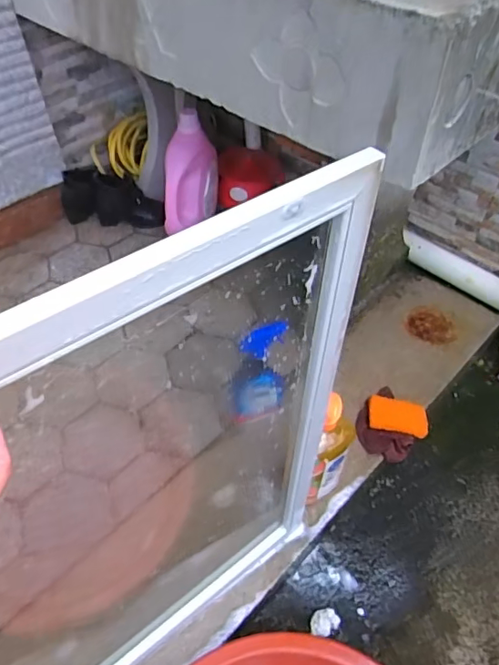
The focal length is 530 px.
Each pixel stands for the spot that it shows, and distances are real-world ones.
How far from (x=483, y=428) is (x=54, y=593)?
1.04 meters

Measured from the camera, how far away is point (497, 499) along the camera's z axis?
3.971 feet

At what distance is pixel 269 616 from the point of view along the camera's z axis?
1035 mm

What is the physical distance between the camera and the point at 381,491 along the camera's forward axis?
47.69 inches

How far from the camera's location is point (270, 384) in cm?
113.7

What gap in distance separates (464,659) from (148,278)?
3.392 ft

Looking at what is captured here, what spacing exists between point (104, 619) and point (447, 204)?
129.5cm

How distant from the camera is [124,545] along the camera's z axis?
3.374ft

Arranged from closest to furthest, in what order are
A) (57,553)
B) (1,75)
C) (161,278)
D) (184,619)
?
(161,278) < (184,619) < (57,553) < (1,75)

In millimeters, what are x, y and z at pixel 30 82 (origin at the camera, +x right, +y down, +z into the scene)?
(-582, -665, 1411)

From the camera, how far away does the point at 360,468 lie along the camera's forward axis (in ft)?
3.72

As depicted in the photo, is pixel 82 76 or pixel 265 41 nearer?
pixel 265 41

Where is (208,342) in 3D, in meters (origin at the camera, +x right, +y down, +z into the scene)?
(-0.104, 0.024, 1.358)

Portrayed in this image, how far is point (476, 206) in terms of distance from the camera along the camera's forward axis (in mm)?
1409

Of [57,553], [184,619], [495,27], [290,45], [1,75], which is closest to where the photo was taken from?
[495,27]

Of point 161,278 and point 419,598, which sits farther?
point 419,598

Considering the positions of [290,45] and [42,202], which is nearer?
[290,45]

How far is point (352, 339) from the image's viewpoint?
4.578 feet

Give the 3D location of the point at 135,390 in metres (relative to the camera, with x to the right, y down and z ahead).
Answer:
(-0.269, 0.136, 1.250)

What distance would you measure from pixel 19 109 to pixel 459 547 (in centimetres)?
152.2

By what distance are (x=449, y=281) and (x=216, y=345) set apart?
70.8 centimetres

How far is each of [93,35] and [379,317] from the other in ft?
3.16

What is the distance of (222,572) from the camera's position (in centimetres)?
97.0
